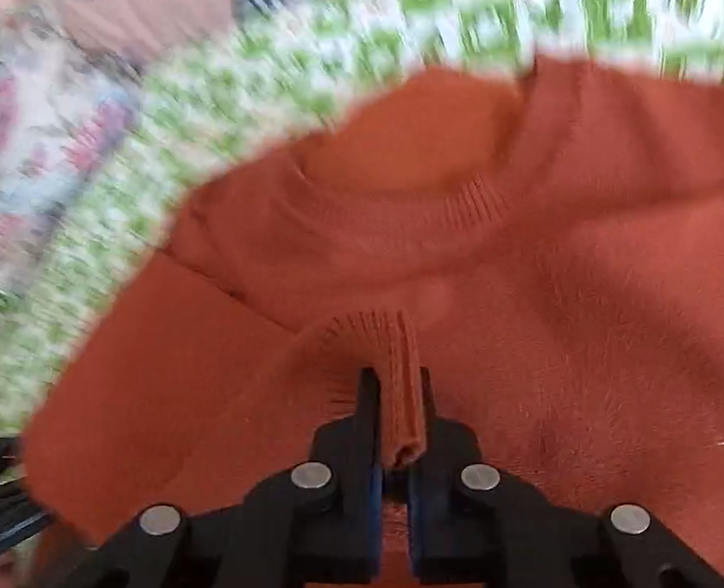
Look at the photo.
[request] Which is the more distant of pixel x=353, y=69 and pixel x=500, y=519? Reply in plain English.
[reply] My answer is pixel x=353, y=69.
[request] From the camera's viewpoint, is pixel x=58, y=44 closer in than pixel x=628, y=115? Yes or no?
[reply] No.
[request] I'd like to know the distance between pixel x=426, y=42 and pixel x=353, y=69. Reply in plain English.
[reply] Somewhere around 2.3 inches.
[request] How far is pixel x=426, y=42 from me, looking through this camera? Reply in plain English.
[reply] Close to 11.4 inches.
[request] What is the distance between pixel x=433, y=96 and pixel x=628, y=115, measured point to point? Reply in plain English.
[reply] 3.9 inches
